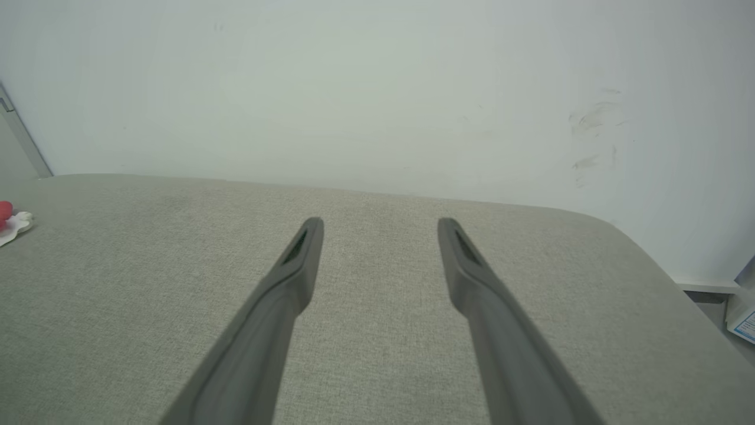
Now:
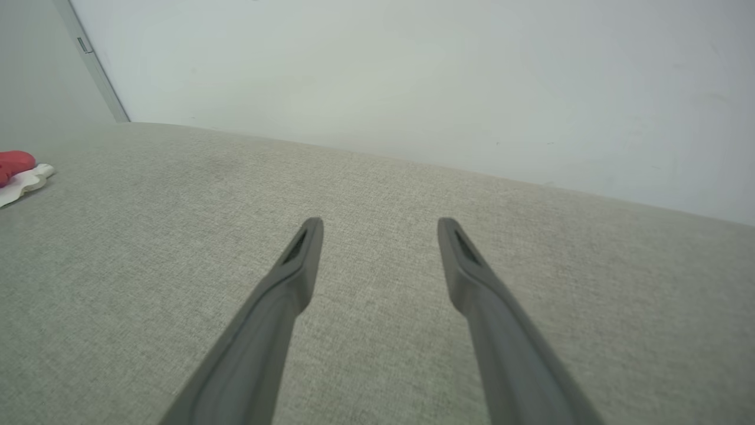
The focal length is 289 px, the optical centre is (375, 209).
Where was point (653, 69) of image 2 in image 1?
[452, 120]
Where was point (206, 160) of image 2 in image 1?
[162, 199]
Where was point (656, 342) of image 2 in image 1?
[416, 254]
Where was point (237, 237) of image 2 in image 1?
[203, 239]
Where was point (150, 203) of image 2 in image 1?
[132, 229]
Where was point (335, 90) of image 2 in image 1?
[255, 139]
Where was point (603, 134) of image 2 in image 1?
[436, 159]
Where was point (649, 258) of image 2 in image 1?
[429, 222]
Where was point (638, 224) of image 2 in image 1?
[433, 208]
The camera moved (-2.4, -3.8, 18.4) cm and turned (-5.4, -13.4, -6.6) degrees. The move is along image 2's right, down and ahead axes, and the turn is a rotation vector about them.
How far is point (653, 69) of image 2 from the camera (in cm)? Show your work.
Match in image 1: (452, 120)
Lens distortion: too large to triangulate
Depth by eye ~ 32.8 cm
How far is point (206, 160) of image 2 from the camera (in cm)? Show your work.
Match in image 1: (162, 199)
Lens distortion: small
Corrected for the turn = (162, 199) rotated by (5.4, 13.4, 6.6) degrees = (254, 156)
Shift in x = 254 - 206 = 48 px
Pixels from centre = 254 - 375 = -121 px
Depth = (focal length * move right - pixels from centre * move ahead) / shift = (289 * (-2.4) - (-121) * 18.4) / 48 = (-693.6 - (-2226.4)) / 48 = 1532.8 / 48 = 31.9 cm
